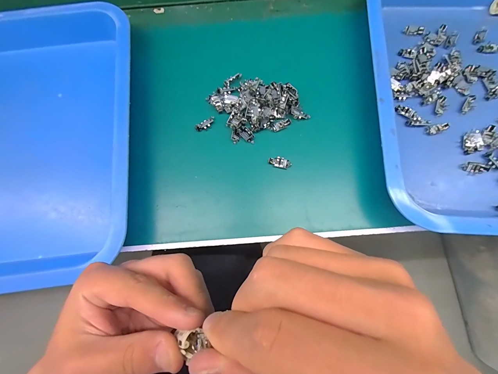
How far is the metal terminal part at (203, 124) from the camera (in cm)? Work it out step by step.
Edges: (195, 129), (214, 118)
Actual size ~ 2.7 cm
Size in the image = sqrt((214 - 195)**2 + (129 - 118)**2) = 22 px
Focal length ~ 230 px
Depth = focal length * actual size / size in the image = 230 * 2.7 / 22 = 28.2 cm
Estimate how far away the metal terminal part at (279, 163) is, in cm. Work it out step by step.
Edges: (268, 159), (291, 165)
Actual size ~ 2.8 cm
Size in the image = sqrt((291 - 268)**2 + (165 - 159)**2) = 24 px
Depth = focal length * actual size / size in the image = 230 * 2.8 / 24 = 26.8 cm
